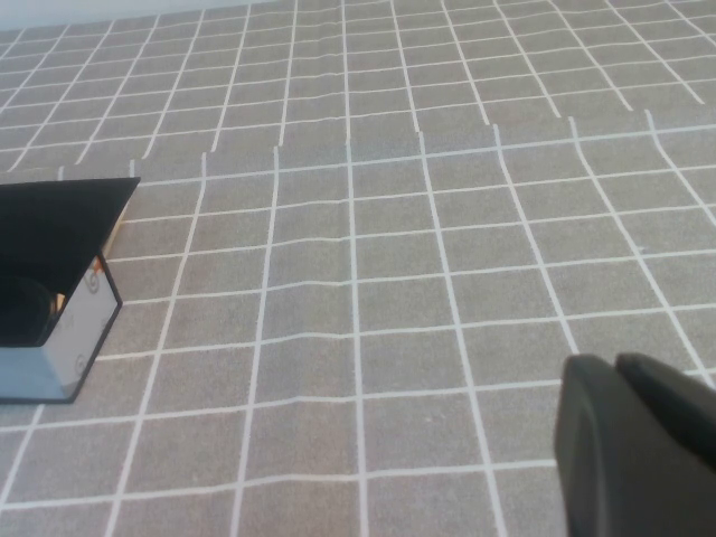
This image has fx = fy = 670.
**Pixel <45, 337> vs pixel <335, 121>: is the first one nearer the camera?**
Yes.

**How far is pixel <224, 92> located from the case located at <56, 285>?**
Roughly 288 millimetres.

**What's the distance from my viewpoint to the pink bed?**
Pink bed not found.

